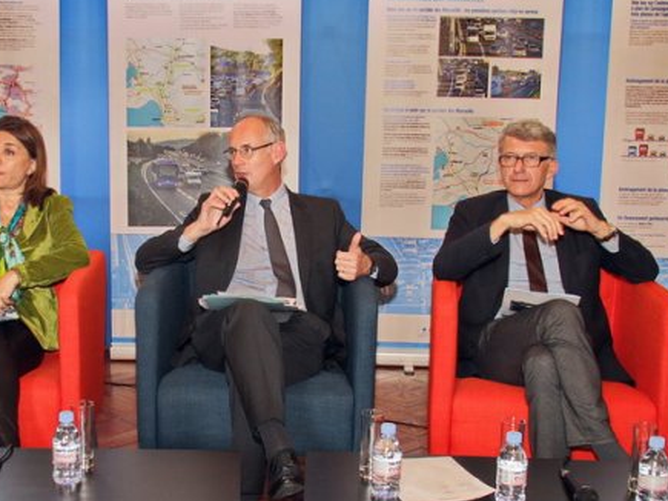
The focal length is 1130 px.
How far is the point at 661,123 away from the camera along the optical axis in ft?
15.8

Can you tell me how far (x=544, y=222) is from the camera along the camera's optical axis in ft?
10.7

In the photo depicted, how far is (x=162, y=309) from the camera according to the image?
3232 millimetres

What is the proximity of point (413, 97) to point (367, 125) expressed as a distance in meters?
0.22

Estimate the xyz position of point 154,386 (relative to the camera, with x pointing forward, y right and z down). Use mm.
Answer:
(3180, -515, 389)

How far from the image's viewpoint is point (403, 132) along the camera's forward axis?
187 inches

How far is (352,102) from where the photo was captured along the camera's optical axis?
4754mm

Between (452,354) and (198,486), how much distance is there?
3.63ft

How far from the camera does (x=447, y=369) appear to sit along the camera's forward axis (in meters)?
3.25

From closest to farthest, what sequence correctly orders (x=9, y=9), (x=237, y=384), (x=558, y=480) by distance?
(x=558, y=480)
(x=237, y=384)
(x=9, y=9)

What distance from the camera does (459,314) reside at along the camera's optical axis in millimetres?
3454

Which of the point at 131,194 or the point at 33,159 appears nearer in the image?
the point at 33,159

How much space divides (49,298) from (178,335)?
1.33 feet

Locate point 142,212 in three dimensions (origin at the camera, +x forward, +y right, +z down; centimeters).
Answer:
(471, -81, -16)

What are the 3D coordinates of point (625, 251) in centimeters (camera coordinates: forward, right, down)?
(340, 86, 0)

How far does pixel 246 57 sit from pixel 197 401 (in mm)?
1942

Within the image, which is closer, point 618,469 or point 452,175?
point 618,469

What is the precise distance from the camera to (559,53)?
15.6 feet

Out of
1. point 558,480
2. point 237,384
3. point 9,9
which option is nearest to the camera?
point 558,480

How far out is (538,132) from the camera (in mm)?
3396

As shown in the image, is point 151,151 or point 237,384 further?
point 151,151

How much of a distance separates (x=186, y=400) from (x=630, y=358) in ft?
4.44

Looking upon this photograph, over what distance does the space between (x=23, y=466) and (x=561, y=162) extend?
3009mm
